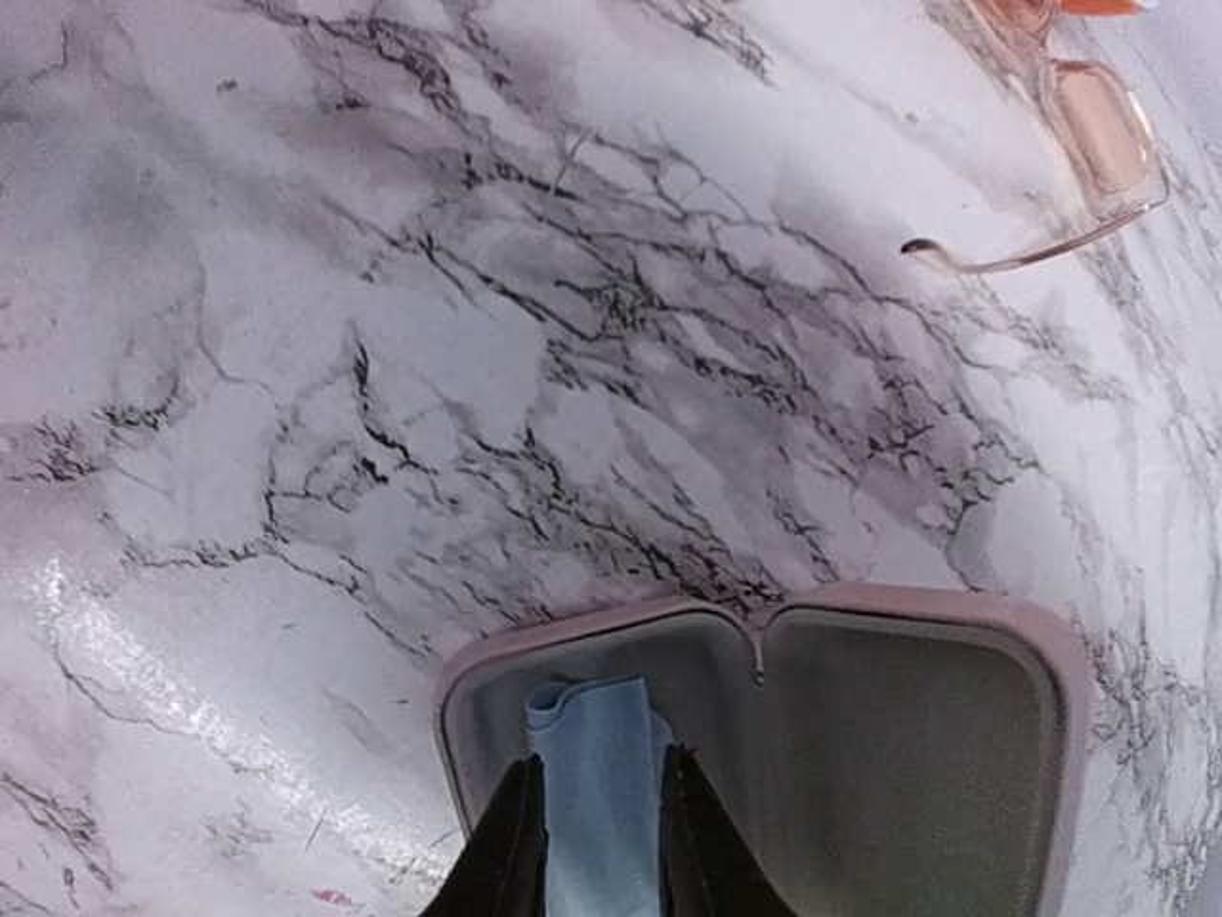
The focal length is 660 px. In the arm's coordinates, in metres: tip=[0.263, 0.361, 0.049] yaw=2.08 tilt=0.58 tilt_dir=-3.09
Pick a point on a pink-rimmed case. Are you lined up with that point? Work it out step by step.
Pink-rimmed case: pixel (884, 734)
Where the gripper would land: (550, 716)
Offset right in the picture ~ 0.055 m
Offset up in the picture ~ 0.000 m
Picture right, in the arm's axes = (cos(yaw), sin(yaw)) = (cos(2.08), sin(2.08)) = (-0.487, 0.873)
Picture up, in the arm's axes = (-sin(yaw), cos(yaw)) = (-0.873, -0.487)
Move = offset right * picture right + offset up * picture up = 0.055 * (-0.487, 0.873) + 0.000 * (-0.873, -0.487) = (-0.027, 0.048) m
Goal = tip + move = (0.263, 0.361) + (-0.027, 0.048) = (0.236, 0.409) m
Distance to move = sqrt((-0.027)**2 + 0.048**2) = 0.055 m
Lined up (within 0.02 m)? 0.055 >= 0.02, so no
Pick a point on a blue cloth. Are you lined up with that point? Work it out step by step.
Blue cloth: pixel (596, 734)
Where the gripper would land: (550, 716)
Offset right in the picture ~ 0.010 m
Offset up in the picture ~ -0.004 m
Picture right, in the arm's axes = (cos(yaw), sin(yaw)) = (cos(2.08), sin(2.08)) = (-0.487, 0.873)
Picture up, in the arm's axes = (-sin(yaw), cos(yaw)) = (-0.873, -0.487)
Move = offset right * picture right + offset up * picture up = 0.010 * (-0.487, 0.873) + (-0.004) * (-0.873, -0.487) = (-0.001, 0.011) m
Goal = tip + move = (0.263, 0.361) + (-0.001, 0.011) = (0.262, 0.372) m
Distance to move = sqrt((-0.001)**2 + 0.011**2) = 0.011 m
Lined up (within 0.02 m)? 0.011 < 0.02, so yes
